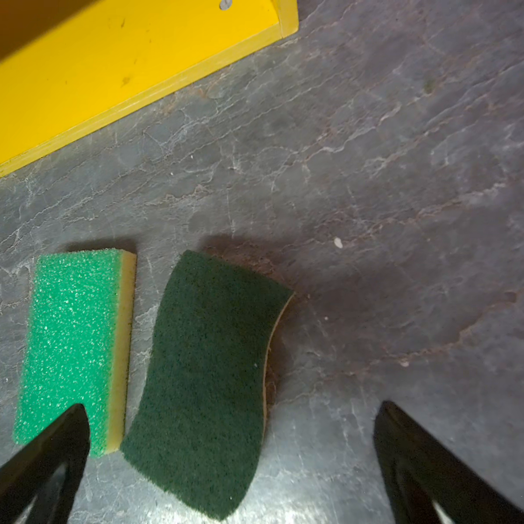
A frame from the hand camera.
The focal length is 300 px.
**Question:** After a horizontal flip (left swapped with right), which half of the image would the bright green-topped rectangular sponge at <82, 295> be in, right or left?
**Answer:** right

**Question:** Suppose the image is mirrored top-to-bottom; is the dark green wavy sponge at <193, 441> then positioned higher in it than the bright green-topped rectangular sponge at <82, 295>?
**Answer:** yes

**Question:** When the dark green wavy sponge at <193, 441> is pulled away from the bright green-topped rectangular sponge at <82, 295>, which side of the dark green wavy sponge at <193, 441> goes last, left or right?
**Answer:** left

